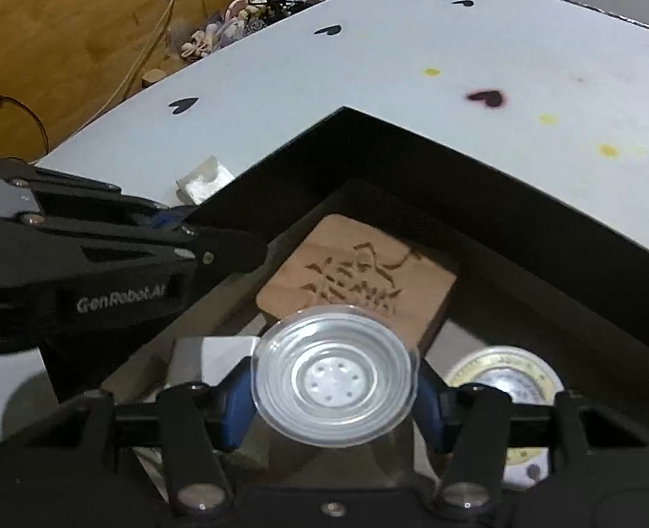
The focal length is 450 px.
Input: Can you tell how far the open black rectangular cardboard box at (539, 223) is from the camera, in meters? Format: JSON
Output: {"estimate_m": 0.155}
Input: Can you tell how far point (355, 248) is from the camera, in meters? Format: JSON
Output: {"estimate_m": 0.210}
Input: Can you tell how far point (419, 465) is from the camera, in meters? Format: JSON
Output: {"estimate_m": 0.145}
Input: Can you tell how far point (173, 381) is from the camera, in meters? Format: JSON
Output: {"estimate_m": 0.173}
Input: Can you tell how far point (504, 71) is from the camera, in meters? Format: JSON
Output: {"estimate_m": 0.329}
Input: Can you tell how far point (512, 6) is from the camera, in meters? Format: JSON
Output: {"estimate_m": 0.419}
